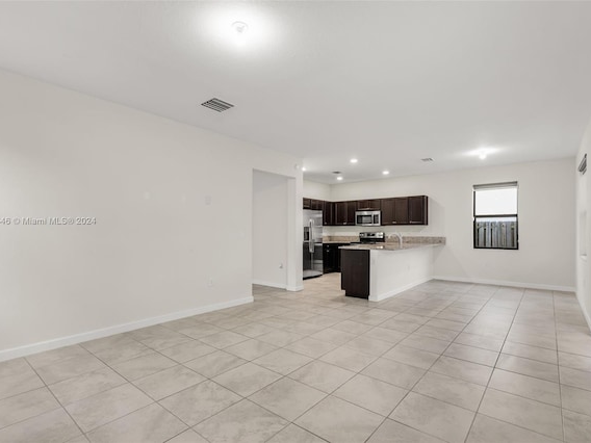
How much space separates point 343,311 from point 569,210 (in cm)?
561

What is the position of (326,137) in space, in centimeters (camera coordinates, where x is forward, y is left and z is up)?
(543, -53, 146)

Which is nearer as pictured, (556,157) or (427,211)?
(556,157)

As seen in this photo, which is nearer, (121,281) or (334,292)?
(121,281)

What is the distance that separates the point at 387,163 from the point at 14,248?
6.78 meters

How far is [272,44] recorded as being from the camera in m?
2.69

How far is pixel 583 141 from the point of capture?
523 cm

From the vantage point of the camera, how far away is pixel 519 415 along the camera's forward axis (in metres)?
2.22

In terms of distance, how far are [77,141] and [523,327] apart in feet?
20.2

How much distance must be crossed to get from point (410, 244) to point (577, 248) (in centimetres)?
313

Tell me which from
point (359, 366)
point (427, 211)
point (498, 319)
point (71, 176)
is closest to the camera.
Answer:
point (359, 366)

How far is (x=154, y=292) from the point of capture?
4.34 metres

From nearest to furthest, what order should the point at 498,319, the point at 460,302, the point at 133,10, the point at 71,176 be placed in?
1. the point at 133,10
2. the point at 71,176
3. the point at 498,319
4. the point at 460,302

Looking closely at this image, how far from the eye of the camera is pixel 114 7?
2292 mm

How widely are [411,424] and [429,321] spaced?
2.61 meters

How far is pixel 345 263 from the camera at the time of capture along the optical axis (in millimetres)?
6164

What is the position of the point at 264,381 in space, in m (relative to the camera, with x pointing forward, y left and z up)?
(2.71, 0.27, -1.38)

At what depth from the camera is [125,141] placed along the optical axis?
408cm

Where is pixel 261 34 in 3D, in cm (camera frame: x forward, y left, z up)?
(255, 28, 153)

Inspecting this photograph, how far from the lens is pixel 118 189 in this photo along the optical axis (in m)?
4.01

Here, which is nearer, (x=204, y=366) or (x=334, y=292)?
(x=204, y=366)

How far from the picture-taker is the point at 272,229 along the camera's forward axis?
7141mm

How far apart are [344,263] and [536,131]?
386cm
